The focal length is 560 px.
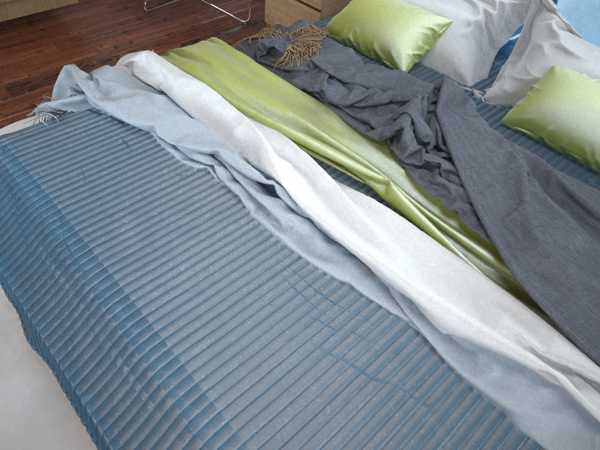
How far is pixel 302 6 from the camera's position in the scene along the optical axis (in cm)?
273

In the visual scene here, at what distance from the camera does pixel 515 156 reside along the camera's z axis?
5.26ft

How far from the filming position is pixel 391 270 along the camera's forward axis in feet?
4.44

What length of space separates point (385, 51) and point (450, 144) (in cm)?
72

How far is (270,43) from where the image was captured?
2.11m

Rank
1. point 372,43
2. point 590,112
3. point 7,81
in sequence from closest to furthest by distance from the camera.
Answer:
point 590,112 → point 372,43 → point 7,81

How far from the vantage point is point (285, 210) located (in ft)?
5.05

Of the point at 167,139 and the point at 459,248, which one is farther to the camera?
the point at 167,139

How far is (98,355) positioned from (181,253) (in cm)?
30

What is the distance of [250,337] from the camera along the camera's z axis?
1.33m

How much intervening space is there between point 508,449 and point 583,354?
0.25m

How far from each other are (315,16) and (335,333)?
1.88 meters

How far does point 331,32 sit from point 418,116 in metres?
0.89

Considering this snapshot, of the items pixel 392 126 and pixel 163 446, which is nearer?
pixel 163 446

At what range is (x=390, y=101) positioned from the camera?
1.79 m

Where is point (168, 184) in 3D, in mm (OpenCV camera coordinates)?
(-392, -120, 1657)

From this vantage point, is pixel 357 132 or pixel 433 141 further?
pixel 357 132

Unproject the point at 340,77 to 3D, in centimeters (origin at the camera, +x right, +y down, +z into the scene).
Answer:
(14, -52, 190)

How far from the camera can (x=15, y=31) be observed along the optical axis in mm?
2837

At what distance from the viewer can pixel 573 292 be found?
4.30 ft

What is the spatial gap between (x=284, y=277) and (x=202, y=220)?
0.30 meters

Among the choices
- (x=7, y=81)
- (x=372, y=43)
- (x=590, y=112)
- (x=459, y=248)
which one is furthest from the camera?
(x=7, y=81)

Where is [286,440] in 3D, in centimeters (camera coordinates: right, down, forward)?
(-3, 42, 118)
